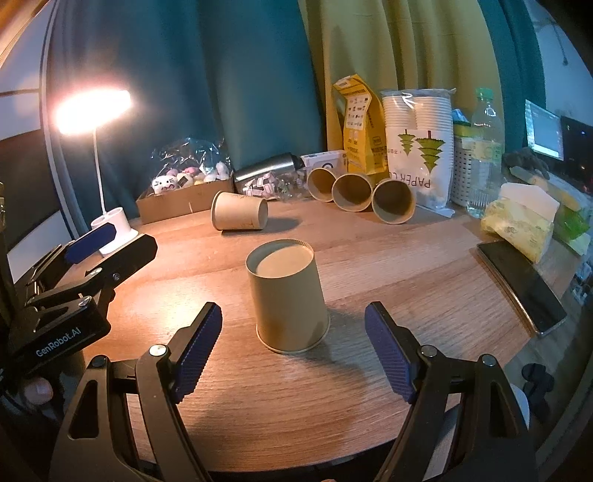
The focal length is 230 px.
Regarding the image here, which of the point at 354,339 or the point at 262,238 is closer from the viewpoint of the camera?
the point at 354,339

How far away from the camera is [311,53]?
0.445 m

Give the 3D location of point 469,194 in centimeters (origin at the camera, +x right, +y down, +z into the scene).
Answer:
(33.2, -9.3, 32.9)

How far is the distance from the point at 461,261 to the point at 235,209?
34.3 centimetres

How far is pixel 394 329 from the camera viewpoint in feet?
0.285

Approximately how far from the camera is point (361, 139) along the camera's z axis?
1.411 ft

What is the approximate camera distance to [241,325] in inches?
8.32

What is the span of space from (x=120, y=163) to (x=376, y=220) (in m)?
0.649

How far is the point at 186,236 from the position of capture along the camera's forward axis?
404 mm

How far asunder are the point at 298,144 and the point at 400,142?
10.94 inches

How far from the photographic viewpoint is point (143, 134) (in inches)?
18.09

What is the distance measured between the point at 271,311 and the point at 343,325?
77 millimetres

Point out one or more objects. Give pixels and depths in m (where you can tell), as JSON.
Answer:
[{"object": "yellow bag", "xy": [358, 126], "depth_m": 0.439}, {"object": "tan paper cup", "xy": [287, 297], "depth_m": 0.154}, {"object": "phone", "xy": [519, 282]}, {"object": "round wooden table", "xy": [408, 267], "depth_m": 0.250}]

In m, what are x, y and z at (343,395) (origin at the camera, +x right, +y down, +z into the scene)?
(0.037, 0.112, 0.138)

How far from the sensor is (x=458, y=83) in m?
0.466

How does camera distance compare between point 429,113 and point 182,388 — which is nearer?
point 182,388

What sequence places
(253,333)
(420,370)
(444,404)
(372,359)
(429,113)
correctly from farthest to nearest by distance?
1. (429,113)
2. (253,333)
3. (372,359)
4. (420,370)
5. (444,404)

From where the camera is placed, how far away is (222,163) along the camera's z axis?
1.770 feet
